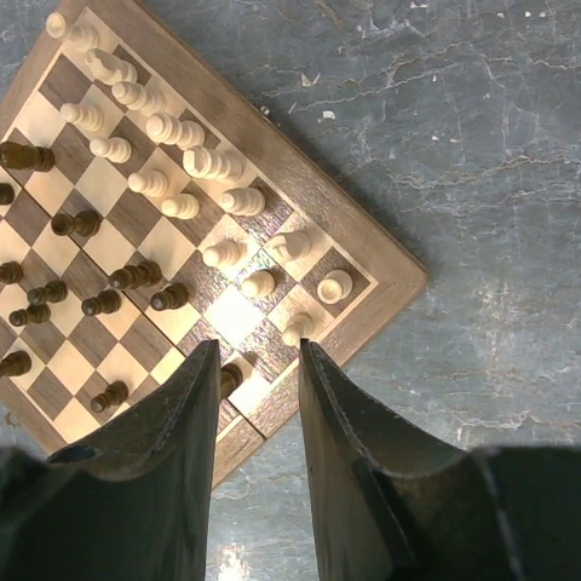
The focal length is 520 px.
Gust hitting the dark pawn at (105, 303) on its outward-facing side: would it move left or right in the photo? right
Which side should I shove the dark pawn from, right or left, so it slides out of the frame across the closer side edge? right
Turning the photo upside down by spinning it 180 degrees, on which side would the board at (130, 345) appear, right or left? right
